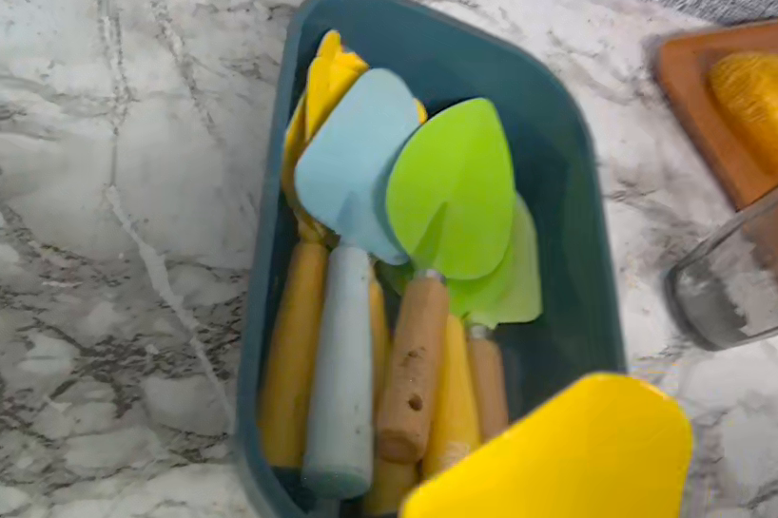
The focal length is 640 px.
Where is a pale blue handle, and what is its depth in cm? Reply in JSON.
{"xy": [339, 435], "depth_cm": 22.3}
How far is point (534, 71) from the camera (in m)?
0.327
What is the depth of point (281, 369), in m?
0.242
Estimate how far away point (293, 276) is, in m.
0.272
